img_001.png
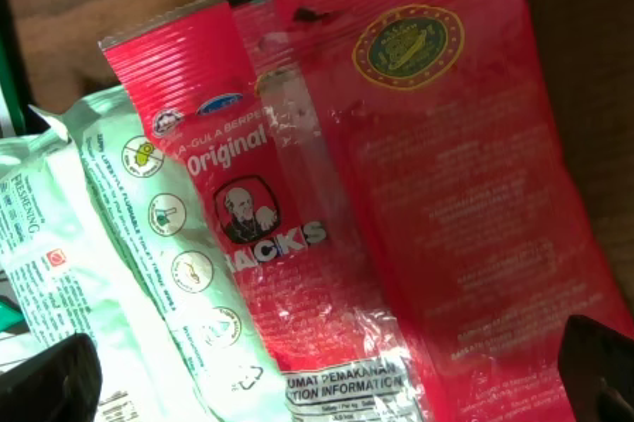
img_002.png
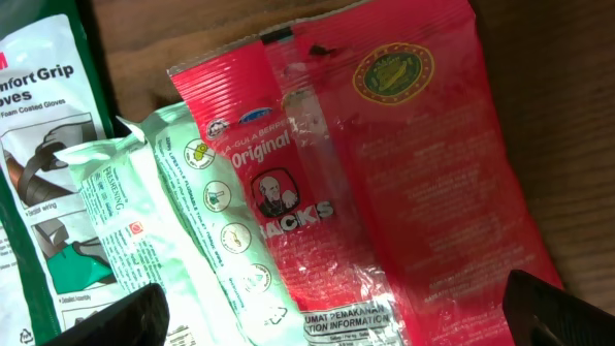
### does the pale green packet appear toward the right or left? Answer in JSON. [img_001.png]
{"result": "left"}

